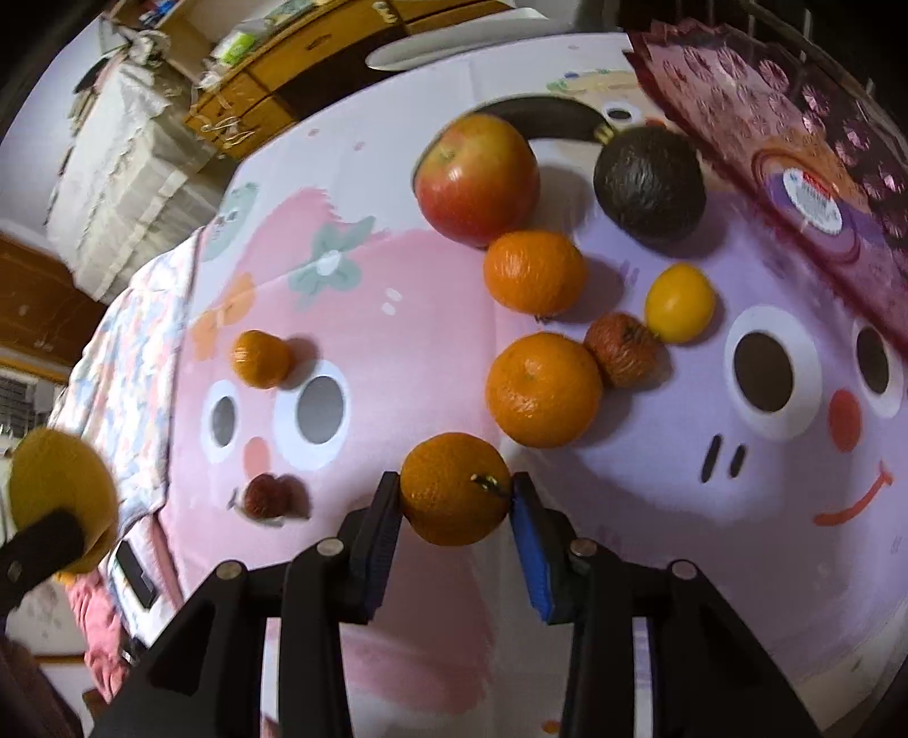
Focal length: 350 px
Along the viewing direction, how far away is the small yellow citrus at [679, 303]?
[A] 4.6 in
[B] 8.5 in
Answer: A
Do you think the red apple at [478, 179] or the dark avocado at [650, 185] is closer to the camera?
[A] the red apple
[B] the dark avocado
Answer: B
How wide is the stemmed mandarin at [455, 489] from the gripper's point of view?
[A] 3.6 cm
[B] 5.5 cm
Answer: A
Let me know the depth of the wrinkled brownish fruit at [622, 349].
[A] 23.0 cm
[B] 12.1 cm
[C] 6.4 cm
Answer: B
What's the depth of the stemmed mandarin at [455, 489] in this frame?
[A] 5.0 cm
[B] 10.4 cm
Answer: B
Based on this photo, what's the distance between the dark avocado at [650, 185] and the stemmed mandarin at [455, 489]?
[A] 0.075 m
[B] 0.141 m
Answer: B
